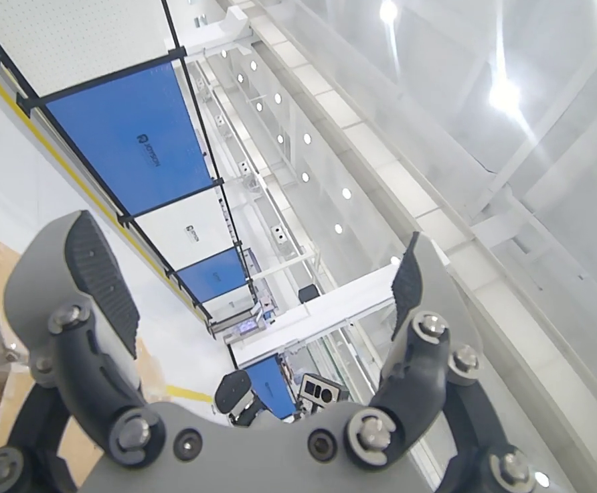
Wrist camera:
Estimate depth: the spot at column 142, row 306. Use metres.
Roughly 2.949 metres.

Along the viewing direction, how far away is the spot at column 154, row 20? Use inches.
Roughly 71.4 inches.

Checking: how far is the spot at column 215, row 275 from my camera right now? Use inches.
Roughly 198.0 inches.

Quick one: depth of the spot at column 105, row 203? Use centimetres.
Roughly 281.4 centimetres.

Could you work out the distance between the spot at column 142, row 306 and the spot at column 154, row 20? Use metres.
Roughly 2.404 metres.

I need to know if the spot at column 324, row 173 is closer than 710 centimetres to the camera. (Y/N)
N.

